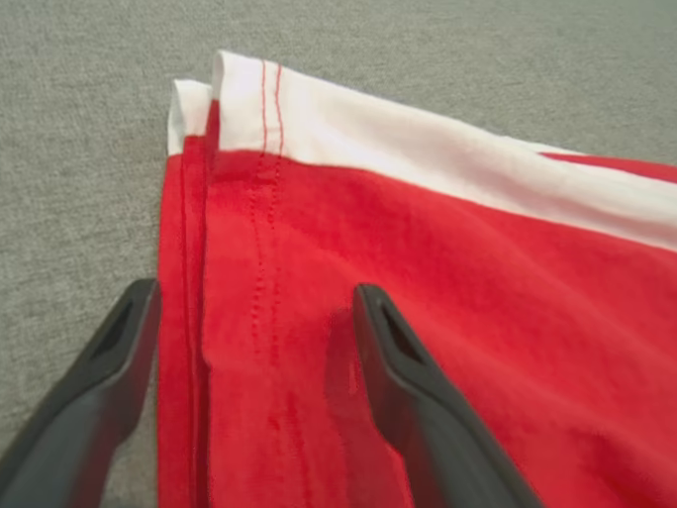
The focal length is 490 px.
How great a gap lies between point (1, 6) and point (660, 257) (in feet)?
0.73

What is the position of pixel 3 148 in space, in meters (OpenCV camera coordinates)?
(-0.084, -0.028, 0.109)

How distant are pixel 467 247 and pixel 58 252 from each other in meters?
0.10

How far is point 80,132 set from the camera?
123mm

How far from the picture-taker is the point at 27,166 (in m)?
0.11

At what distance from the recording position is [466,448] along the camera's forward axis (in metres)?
0.07

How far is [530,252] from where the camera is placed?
0.15 m

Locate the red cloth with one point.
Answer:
(598, 376)

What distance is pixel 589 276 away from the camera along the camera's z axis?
159 millimetres

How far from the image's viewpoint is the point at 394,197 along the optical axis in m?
0.14

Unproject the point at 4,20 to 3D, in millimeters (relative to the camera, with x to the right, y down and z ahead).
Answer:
(-102, -73, 133)

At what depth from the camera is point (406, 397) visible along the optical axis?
0.08 metres

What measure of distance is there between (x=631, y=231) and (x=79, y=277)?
169 millimetres

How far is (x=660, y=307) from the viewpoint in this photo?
0.535 feet
